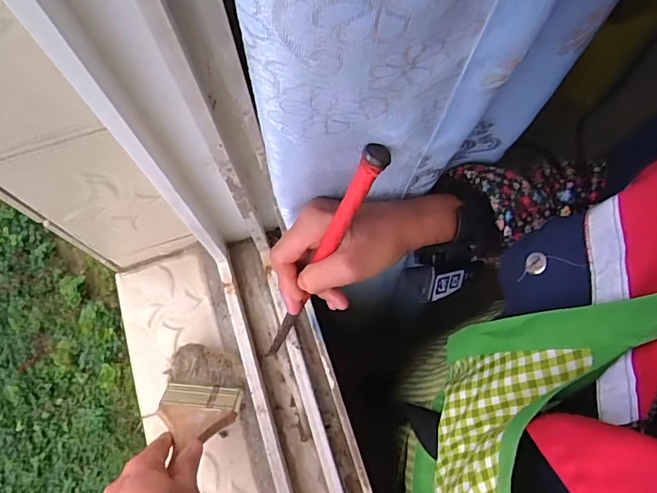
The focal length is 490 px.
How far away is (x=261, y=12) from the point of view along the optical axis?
18.1 centimetres

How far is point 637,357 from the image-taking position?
0.781ft

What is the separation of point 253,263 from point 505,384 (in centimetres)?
29.5

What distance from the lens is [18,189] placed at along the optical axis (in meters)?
0.35

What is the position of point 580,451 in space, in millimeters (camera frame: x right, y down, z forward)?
(103, 83, 199)

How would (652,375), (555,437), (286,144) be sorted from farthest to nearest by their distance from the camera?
1. (286,144)
2. (652,375)
3. (555,437)

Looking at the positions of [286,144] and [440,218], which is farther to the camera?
[440,218]

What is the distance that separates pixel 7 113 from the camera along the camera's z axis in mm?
286

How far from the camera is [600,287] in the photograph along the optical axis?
0.882 feet

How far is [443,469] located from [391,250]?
151mm

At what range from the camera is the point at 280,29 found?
0.19m

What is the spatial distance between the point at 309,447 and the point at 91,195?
29.2cm

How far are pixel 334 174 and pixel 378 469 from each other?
4.010ft

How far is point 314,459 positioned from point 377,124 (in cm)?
32.4

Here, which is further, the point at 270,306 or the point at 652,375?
the point at 270,306

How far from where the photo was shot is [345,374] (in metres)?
1.35

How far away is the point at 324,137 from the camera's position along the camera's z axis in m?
0.28

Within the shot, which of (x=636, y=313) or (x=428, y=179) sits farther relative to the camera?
(x=428, y=179)

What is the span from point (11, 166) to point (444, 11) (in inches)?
11.60

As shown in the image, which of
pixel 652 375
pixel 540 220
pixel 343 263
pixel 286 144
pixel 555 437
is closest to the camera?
pixel 555 437

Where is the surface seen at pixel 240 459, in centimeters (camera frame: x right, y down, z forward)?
(-8.3, 20.2, 46.4)

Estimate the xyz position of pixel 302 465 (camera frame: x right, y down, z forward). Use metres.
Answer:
(-0.024, 0.204, 0.454)

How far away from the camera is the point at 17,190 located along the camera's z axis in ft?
1.16
